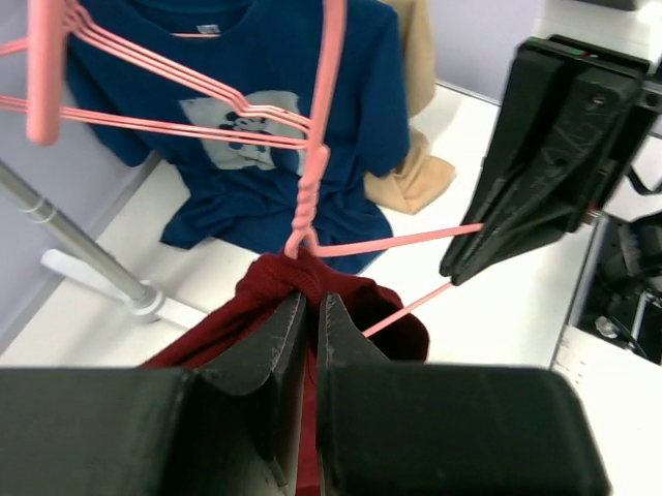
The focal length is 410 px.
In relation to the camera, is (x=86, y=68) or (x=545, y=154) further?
(x=86, y=68)

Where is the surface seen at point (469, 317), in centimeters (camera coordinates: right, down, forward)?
(20.4, 9.2, 58.1)

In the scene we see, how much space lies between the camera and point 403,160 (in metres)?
0.661

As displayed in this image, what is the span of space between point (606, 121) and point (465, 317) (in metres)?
0.439

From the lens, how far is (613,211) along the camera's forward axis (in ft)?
2.079

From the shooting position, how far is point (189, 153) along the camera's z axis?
2.155ft

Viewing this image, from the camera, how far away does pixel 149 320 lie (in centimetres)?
59.1

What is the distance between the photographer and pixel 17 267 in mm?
583

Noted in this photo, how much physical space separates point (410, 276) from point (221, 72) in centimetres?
38.4

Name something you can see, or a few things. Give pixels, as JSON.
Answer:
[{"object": "hanger", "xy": [393, 244]}]

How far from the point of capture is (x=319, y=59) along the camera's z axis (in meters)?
0.492

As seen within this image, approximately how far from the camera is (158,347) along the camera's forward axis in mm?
581

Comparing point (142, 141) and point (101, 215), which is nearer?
point (142, 141)

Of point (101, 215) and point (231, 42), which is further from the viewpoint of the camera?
point (101, 215)

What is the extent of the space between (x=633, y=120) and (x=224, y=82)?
470 mm

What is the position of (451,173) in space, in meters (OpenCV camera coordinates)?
(0.200, -0.131, 0.651)

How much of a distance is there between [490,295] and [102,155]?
2.083 ft

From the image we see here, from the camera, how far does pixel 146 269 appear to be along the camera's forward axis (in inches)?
24.87
